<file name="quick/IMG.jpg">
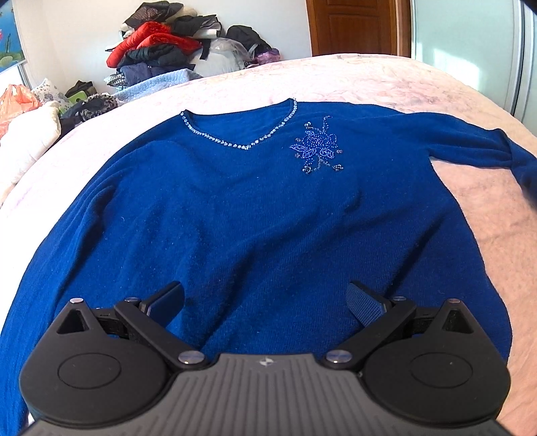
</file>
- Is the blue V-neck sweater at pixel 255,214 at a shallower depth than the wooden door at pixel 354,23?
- Yes.
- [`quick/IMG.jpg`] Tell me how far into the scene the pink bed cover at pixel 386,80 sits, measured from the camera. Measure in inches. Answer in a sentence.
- The range from the camera to the pink bed cover at pixel 386,80 is 17.1 inches.
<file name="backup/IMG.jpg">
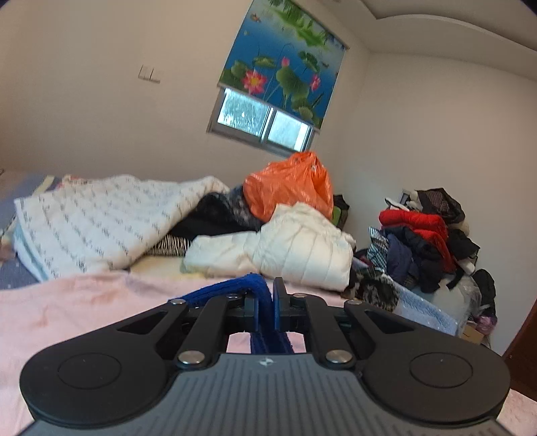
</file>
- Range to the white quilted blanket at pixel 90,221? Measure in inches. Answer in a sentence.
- The distance from the camera to the white quilted blanket at pixel 90,221 comes out to 22.4 inches.
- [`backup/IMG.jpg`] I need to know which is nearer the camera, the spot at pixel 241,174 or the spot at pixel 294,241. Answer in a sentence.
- Out of the spot at pixel 241,174 and the spot at pixel 294,241, closest to the camera is the spot at pixel 294,241.
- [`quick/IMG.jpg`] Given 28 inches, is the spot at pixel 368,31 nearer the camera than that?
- No.
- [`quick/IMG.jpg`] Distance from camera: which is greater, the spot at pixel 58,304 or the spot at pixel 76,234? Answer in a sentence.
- Comparing the spot at pixel 76,234 and the spot at pixel 58,304, the more distant object is the spot at pixel 76,234.
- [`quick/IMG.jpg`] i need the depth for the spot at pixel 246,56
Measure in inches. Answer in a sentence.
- From the lens, the spot at pixel 246,56 is about 62.9 inches away.
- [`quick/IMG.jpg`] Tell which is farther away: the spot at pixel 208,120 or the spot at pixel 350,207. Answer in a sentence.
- Comparing the spot at pixel 208,120 with the spot at pixel 350,207, the object at greater depth is the spot at pixel 208,120.
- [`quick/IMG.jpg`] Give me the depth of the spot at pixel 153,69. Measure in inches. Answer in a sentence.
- The estimated depth of the spot at pixel 153,69 from the camera is 50.6 inches.
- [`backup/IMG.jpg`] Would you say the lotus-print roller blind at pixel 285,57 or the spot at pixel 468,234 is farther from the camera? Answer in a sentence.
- Of the lotus-print roller blind at pixel 285,57 and the spot at pixel 468,234, the one farther from the camera is the lotus-print roller blind at pixel 285,57.
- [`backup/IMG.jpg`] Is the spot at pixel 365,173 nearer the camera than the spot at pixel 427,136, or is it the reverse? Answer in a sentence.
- Checking the spot at pixel 365,173 against the spot at pixel 427,136, the one with less depth is the spot at pixel 427,136.
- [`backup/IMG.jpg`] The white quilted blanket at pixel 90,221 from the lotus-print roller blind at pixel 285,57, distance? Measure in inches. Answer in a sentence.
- A straight line from the white quilted blanket at pixel 90,221 to the lotus-print roller blind at pixel 285,57 would be 80.0 inches long.
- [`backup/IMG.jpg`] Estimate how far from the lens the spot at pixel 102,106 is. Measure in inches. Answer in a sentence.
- The distance from the camera to the spot at pixel 102,106 is 49.2 inches.
